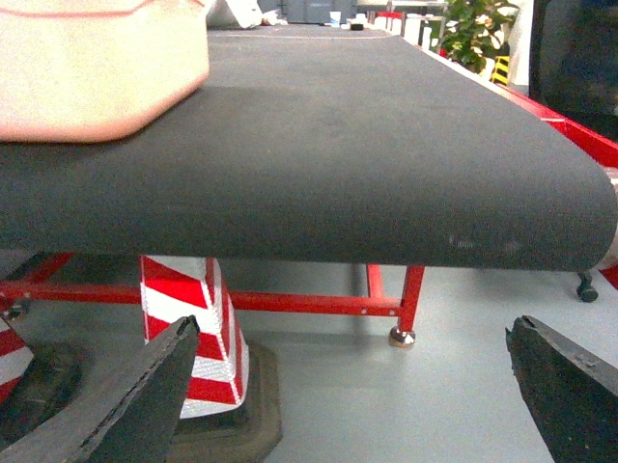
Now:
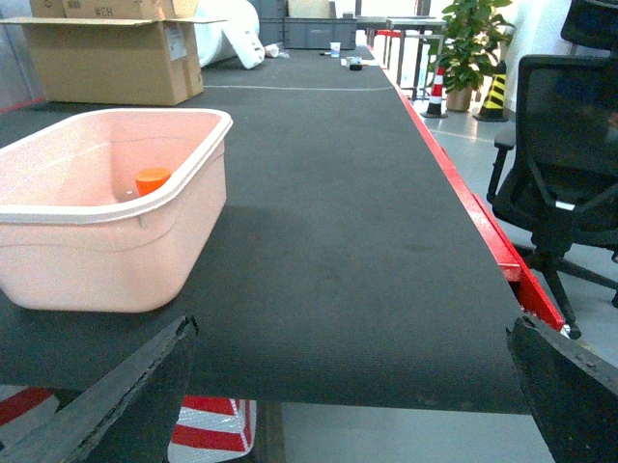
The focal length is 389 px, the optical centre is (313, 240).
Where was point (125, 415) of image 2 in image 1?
on the gripper
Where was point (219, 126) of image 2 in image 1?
out of view
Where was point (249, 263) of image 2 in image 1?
[232, 116]
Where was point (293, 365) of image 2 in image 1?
[283, 190]
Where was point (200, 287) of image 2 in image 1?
[168, 129]
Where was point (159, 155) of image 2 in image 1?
hidden
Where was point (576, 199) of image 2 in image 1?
hidden
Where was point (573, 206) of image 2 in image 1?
hidden
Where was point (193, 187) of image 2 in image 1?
out of view
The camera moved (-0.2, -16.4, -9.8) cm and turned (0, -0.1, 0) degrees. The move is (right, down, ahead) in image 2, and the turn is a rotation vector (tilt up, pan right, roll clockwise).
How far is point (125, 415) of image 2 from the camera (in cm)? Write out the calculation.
Match in image 1: it moves with the camera, so can't triangulate
Depth by eye ≈ 6.9 cm
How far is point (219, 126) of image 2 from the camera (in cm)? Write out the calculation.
Match in image 1: out of view, so can't triangulate
Depth by eye ≈ 52.5 cm
